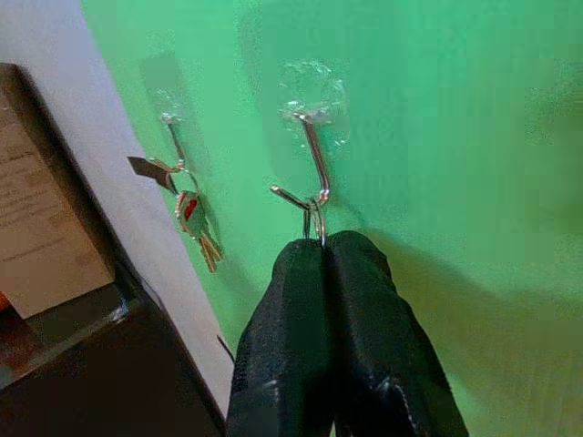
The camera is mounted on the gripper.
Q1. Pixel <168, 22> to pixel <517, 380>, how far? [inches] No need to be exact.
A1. The actual distance between pixel <168, 22> and pixel <517, 380> is close to 6 in.

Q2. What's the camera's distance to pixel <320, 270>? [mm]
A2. From the lens, pixel <320, 270> is about 85 mm away.

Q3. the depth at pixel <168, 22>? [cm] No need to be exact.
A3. The estimated depth of pixel <168, 22> from the camera is 13 cm.

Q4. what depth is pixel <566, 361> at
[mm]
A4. The estimated depth of pixel <566, 361> from the camera is 74 mm.

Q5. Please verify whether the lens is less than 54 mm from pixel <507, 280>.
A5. nope

